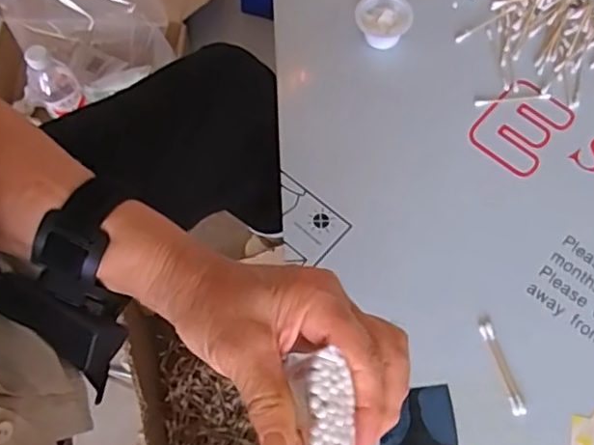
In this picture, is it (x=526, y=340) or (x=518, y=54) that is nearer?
(x=526, y=340)

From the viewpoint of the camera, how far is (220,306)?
283 mm

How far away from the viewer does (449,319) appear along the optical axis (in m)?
0.486

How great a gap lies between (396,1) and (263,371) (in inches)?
16.88

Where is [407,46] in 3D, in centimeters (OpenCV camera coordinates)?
(11.0, -17.1, 58.5)

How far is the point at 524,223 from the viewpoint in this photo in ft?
1.671

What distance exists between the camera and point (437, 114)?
55.4 centimetres

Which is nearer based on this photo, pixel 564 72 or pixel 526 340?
pixel 526 340

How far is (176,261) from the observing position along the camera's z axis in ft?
1.027

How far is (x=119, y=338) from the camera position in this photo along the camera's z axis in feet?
1.141

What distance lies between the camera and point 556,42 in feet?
1.888

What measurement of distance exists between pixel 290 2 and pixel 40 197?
15.68 inches

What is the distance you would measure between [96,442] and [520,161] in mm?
698

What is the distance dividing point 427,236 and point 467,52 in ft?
0.646

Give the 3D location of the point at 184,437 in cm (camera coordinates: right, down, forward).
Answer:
(-14.9, 29.3, 83.1)

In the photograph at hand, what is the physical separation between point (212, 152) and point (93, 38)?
586mm

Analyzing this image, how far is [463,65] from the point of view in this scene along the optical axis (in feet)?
1.882

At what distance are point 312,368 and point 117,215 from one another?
129 millimetres

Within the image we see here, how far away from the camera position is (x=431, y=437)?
449 mm

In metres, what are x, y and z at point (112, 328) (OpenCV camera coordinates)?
(-0.101, 0.059, 0.344)
